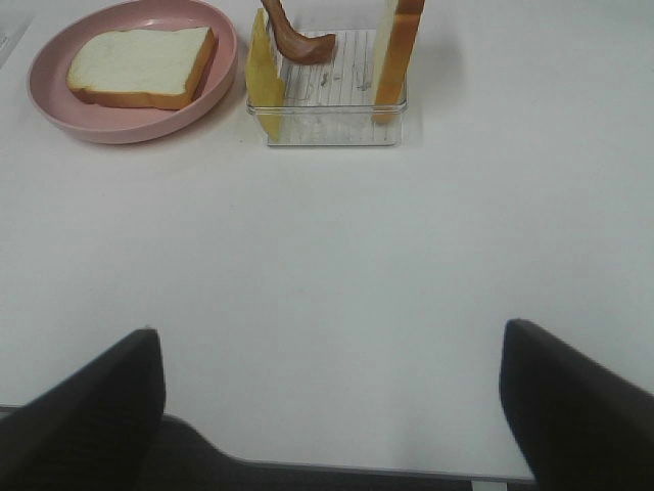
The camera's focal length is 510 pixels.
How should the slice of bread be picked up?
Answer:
Gently, by its crust edges
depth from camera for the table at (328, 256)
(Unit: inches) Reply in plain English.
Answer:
The table at (328, 256) sits about 15 inches away.
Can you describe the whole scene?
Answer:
The view looks down on a mostly empty white table. At the top left is a round pink plate with a slice of bread, and beside it is a clear container holding a brown curved object and some yellow and tan pieces. Dark gripper fingers reach in from the bottom corners.
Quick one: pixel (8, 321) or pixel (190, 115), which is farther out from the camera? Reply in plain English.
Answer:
Pixel (190, 115) sits farther back.
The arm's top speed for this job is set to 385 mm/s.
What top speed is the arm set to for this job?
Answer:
The arm's top speed is set to 385 mm/s.
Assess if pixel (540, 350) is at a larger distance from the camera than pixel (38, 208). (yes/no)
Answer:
no
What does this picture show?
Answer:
A white tabletop holds a pink plate with a slice of bread and a clear container with a few items in it, with dark gripper parts at the bottom.
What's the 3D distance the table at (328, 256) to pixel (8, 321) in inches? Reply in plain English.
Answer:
Best guess: 9 inches.
